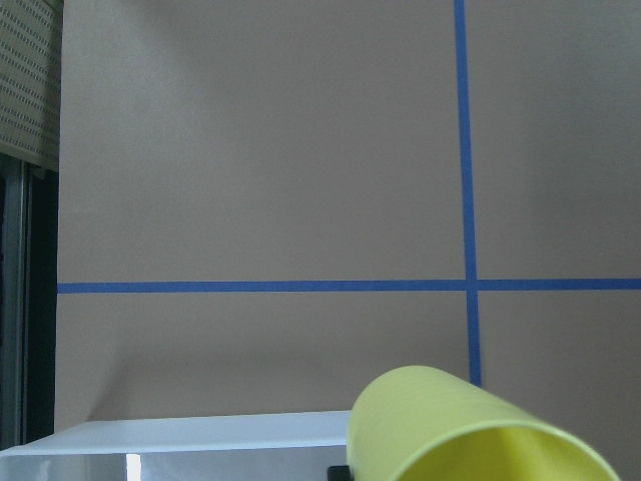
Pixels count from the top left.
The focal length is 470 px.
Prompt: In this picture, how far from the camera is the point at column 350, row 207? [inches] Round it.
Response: ~17 in.

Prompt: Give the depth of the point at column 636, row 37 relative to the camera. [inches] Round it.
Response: ~17 in.

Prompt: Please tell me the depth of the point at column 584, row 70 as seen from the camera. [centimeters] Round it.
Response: ~43 cm.

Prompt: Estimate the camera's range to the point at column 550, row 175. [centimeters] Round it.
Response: ~42 cm.

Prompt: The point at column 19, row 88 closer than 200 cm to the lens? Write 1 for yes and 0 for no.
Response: 1

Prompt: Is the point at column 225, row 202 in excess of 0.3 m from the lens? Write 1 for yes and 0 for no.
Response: 1

